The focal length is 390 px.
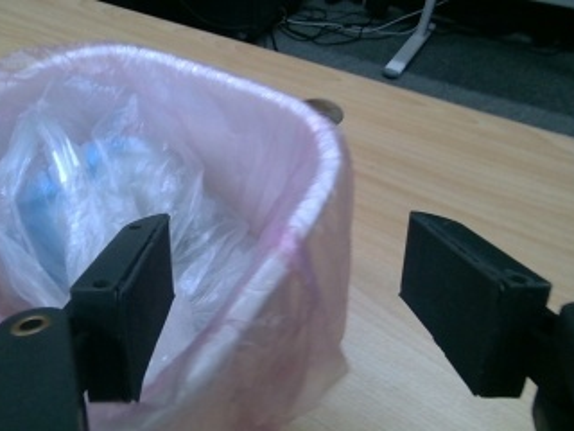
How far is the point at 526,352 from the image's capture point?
0.073 meters

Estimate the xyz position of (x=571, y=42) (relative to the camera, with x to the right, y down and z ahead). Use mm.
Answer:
(1260, -772, 1835)

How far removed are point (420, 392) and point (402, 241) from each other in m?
0.109

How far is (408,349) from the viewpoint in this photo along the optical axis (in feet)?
0.814

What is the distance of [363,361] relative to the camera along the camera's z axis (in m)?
0.241

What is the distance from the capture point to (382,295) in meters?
0.271

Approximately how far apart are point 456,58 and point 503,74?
0.197 meters

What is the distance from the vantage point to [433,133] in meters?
0.386

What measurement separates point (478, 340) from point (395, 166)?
11.49 inches

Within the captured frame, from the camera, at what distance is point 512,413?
0.229m

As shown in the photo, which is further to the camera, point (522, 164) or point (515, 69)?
point (515, 69)

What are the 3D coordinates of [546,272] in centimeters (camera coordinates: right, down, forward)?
(18.4, 4.0, 29.3)

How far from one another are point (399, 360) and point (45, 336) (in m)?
0.225

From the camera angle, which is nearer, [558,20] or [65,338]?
[65,338]

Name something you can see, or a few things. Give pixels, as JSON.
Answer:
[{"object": "pink bag", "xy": [298, 162]}]

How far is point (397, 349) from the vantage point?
9.74 inches

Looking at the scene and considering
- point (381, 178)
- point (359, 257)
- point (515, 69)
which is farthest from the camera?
point (515, 69)

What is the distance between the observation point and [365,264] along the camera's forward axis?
11.25 inches
